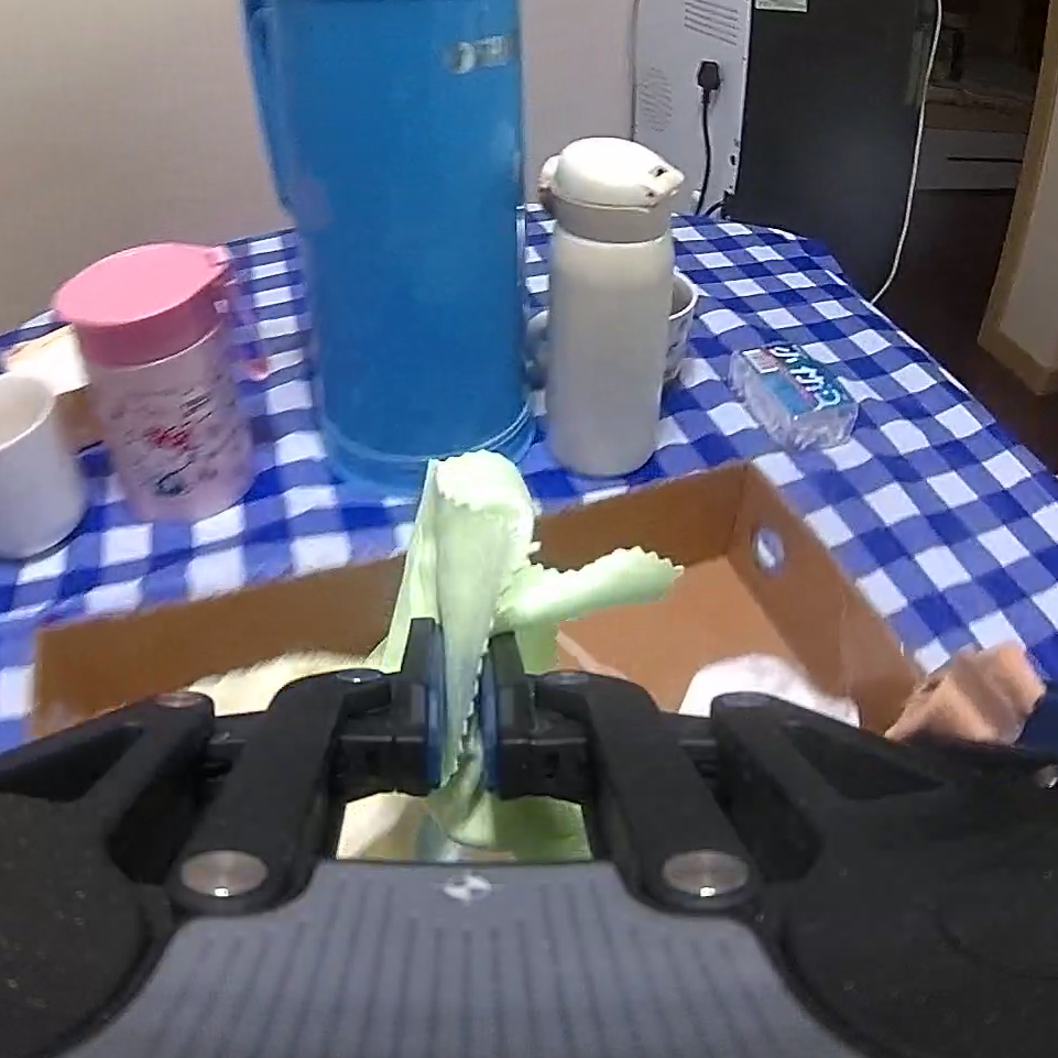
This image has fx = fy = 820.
Need the farther of the light green cloth @ [473, 577] and the white mug @ [14, 478] from the camera. Tell me briefly.
Probably the white mug.
Ignore everything else; how wide is the white flask @ [608, 189]? Tell me briefly.
0.063 m wide.
Find the depth of the cardboard box @ [761, 587]. Answer in a sentence.
The cardboard box @ [761, 587] sits about 0.384 m away.
What distance separates the white mug @ [14, 478] from the light green cloth @ [473, 577]? Answer in a sentence.
That's roughly 0.359 m.
